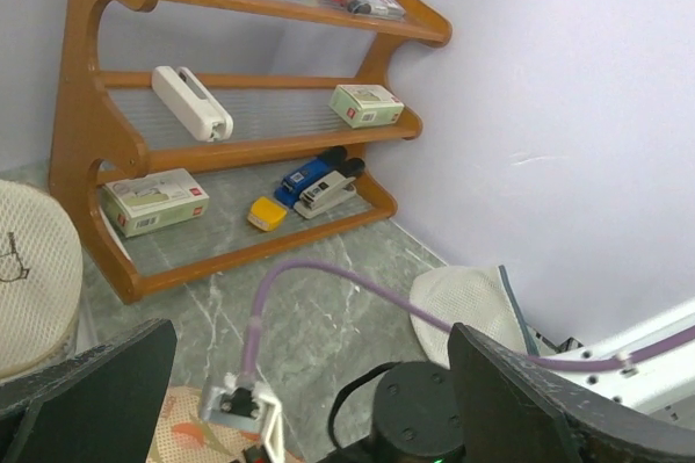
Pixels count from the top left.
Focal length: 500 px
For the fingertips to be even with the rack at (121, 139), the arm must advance 29 cm.
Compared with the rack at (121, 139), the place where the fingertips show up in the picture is lower.
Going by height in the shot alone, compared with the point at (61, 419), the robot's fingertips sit higher.
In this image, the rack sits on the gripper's left.
